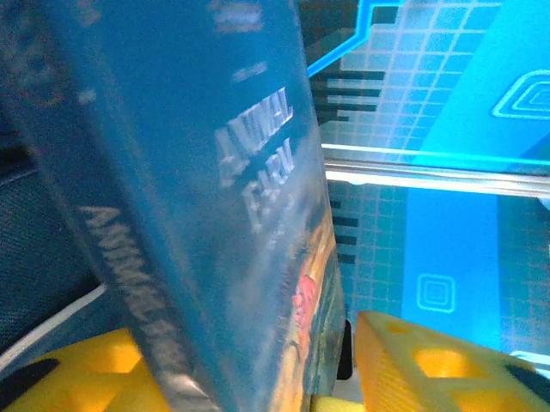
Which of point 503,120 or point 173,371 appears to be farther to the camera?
point 503,120

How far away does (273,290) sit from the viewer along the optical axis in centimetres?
10.1

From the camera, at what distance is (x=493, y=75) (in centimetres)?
46.5

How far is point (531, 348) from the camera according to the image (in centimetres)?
65.4

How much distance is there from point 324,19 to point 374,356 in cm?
43.7

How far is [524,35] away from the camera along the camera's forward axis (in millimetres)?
399

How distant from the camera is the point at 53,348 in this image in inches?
8.44

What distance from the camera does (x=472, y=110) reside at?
54.4 cm

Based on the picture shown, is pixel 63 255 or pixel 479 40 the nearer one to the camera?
pixel 63 255

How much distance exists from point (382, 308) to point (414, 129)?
0.378 meters

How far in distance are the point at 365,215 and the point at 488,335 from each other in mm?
345

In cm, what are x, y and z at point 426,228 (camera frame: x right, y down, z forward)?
(34.3, 5.3, 75.4)

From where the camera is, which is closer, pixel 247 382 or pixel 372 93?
pixel 247 382

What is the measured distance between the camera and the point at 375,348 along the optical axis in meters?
0.077

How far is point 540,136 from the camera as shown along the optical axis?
58.2 centimetres

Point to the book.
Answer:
[198, 215]

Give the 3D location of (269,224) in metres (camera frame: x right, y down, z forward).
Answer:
(-0.002, 0.006, 0.101)

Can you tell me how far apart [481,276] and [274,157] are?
762mm
